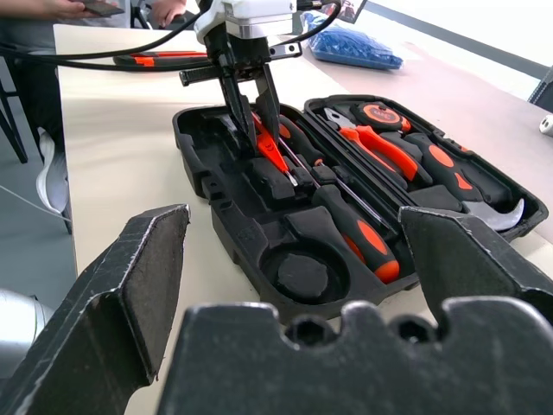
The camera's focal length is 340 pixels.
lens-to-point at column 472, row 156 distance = 34.6 centimetres
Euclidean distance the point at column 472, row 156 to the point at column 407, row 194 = 12.4 centimetres
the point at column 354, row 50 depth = 59.5 centimetres
